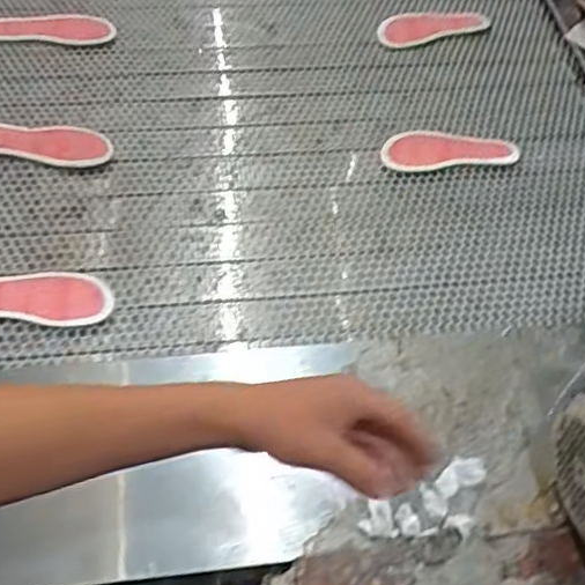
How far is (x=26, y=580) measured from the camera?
746 mm

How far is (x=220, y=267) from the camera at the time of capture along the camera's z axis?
3.351ft

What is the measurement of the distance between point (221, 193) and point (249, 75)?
0.25 metres

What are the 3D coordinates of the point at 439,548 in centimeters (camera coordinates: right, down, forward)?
(15.3, 26.4, 75.7)

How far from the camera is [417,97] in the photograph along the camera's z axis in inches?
46.57

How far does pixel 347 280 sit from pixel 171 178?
0.32 meters

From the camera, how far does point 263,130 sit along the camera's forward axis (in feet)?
3.76

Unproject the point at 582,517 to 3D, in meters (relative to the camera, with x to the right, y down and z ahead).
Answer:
(0.291, 0.225, 0.728)

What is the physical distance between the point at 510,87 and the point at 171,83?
1.877 feet

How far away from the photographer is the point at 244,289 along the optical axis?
1.01 m

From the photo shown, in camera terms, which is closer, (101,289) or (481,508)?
(481,508)

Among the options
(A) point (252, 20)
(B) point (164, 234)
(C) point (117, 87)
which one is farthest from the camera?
(A) point (252, 20)

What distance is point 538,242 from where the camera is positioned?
1.06 m

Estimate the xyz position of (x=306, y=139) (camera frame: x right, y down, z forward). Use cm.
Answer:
(2.3, -24.3, 113.2)

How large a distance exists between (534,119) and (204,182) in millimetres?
554

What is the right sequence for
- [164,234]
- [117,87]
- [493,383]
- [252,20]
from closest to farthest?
[493,383] → [164,234] → [117,87] → [252,20]

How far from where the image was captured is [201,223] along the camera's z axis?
105.0 centimetres

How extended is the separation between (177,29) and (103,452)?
95.3 cm

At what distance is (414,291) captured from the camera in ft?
3.30

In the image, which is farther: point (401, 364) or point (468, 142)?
point (468, 142)

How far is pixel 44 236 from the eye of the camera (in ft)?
3.36

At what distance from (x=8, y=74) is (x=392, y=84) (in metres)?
0.64

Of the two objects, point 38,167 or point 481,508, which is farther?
point 38,167
